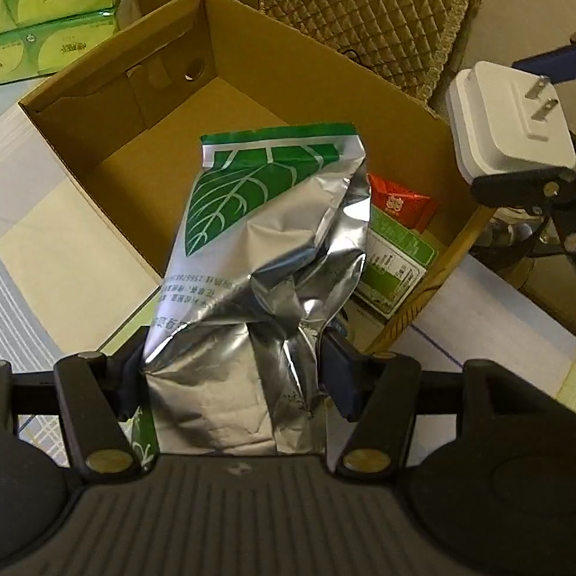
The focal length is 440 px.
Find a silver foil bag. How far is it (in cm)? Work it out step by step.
Position in the image: (266, 260)
Endpoints: (167, 268), (340, 307)
Size in the image = √((340 − 167)² + (307 − 268)²) = 177 px
Physical size ≈ 5.6 cm
Depth = focal length × physical size / size in the image = 440 × 5.6 / 177 = 13.9 cm
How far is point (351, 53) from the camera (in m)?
0.80
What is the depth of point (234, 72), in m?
0.46
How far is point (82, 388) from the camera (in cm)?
8.6
